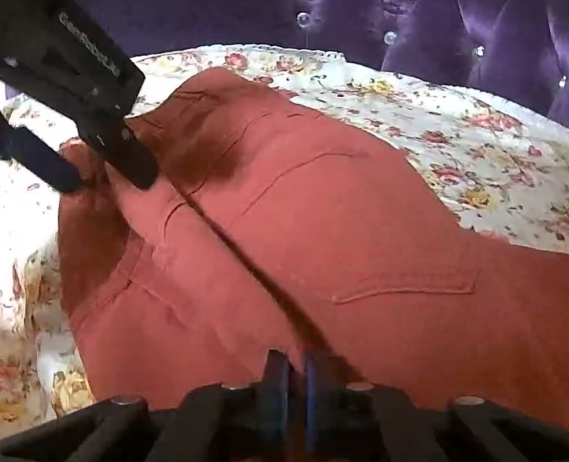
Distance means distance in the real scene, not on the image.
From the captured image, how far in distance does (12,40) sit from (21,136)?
8.6 centimetres

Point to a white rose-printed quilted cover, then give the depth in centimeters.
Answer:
(549,156), 38.4 centimeters

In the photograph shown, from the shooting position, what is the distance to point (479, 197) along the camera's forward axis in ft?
1.057

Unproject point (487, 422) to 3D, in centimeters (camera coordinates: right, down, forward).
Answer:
(3.4, 3.2, 7.6)

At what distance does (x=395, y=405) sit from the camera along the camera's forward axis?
0.087m

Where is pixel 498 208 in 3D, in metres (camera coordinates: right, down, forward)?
(0.142, -0.016, 0.313)

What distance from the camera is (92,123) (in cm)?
19.6

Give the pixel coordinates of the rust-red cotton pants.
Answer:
(361, 236)

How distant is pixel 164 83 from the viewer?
43.9 centimetres

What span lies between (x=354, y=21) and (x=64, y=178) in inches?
17.09

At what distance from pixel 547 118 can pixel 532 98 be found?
0.089ft

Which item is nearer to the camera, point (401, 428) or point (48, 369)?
point (401, 428)

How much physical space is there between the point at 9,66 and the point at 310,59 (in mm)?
409

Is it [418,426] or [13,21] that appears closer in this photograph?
[418,426]

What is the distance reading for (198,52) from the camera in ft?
1.628

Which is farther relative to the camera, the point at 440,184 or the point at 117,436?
the point at 440,184

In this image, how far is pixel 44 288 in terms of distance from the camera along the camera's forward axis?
0.247 meters

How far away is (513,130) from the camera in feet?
1.398

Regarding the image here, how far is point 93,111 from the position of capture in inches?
7.41
